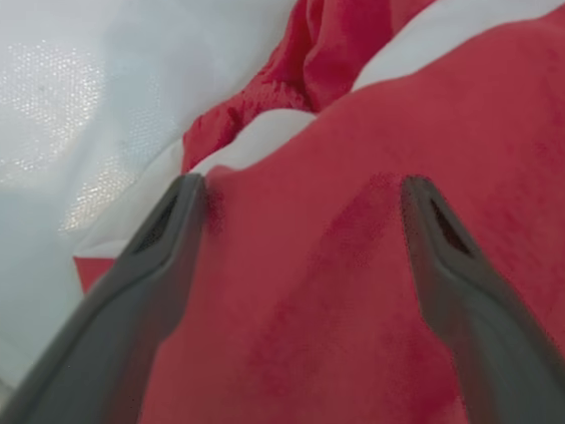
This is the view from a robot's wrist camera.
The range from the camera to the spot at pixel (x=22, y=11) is 183 millimetres.
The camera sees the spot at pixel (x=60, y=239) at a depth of 198 millimetres.
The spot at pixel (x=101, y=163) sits 202 millimetres from the camera.
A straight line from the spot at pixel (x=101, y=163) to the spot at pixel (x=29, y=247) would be 43 millimetres long.
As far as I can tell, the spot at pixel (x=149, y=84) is 205 millimetres from the camera.
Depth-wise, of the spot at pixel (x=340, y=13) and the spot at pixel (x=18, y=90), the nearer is the spot at pixel (x=340, y=13).
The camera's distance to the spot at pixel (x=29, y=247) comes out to 193 millimetres.
